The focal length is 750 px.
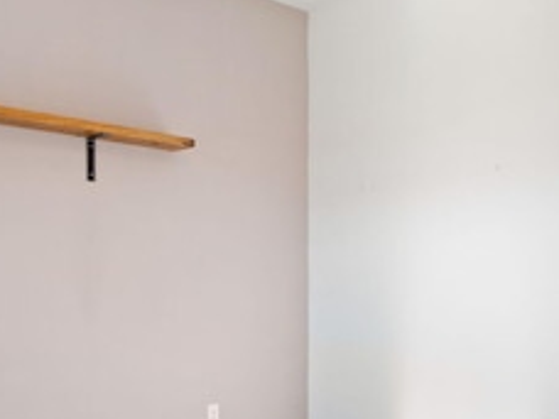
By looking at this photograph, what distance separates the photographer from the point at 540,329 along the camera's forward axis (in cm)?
357

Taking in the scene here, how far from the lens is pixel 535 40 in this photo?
3.72m

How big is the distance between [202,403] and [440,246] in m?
1.56

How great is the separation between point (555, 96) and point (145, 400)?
2510 mm

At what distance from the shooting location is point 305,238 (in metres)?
4.78

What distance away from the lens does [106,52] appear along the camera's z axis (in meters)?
3.85

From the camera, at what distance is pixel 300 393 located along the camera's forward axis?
4.62 metres

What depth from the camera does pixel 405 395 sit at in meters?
4.12

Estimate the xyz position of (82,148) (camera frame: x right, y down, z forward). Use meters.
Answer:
(-0.95, -0.28, 3.69)

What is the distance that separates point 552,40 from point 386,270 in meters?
1.47

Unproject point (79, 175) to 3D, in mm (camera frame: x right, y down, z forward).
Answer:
(-961, -148, 3658)

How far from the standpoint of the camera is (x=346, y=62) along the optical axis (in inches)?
183

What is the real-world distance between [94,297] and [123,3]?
4.88 ft

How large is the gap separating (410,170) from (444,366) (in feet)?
3.61

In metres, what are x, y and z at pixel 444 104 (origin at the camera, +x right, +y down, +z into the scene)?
(0.88, -0.54, 4.10)

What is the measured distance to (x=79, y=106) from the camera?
3.70m

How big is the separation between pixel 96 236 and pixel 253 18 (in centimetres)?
171

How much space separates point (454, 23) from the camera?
409cm
